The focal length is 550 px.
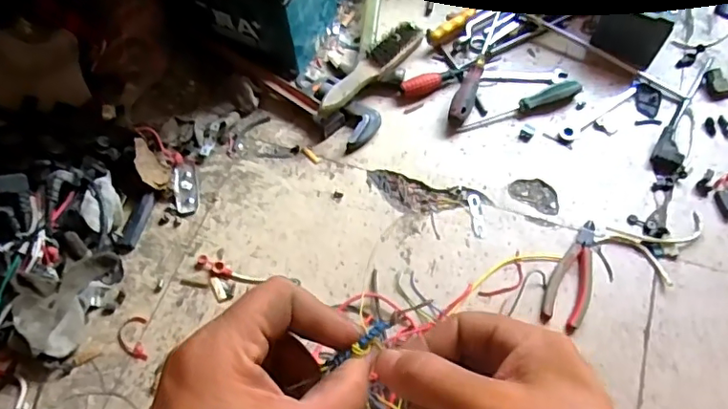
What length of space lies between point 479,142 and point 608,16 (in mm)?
287

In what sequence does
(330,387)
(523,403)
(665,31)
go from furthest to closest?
(665,31), (330,387), (523,403)

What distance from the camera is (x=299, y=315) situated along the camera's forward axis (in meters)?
0.233

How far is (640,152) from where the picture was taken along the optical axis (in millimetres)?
790

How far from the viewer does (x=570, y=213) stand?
75.2cm

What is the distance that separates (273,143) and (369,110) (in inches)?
5.94

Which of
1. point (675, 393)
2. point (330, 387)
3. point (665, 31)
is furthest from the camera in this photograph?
point (665, 31)

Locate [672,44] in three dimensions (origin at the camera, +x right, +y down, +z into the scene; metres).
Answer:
(0.487, -0.253, 0.874)

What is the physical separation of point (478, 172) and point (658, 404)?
0.362 meters

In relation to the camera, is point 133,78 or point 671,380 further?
point 133,78

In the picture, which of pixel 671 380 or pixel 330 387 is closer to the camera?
pixel 330 387

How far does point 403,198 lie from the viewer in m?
0.782

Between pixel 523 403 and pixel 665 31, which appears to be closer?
pixel 523 403

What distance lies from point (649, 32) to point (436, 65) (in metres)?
0.317

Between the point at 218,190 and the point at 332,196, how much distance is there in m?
0.165

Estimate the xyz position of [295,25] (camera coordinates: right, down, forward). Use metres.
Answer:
(-0.100, -0.262, 0.808)

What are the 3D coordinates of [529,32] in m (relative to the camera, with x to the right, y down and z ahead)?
(0.264, -0.273, 0.882)

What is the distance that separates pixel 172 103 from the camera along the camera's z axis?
2.785ft

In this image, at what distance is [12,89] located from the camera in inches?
29.84

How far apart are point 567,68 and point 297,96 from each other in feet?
1.383

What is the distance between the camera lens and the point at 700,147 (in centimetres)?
78.5

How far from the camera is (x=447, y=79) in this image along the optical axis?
848mm

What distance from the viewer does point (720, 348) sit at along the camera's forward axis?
2.193 feet
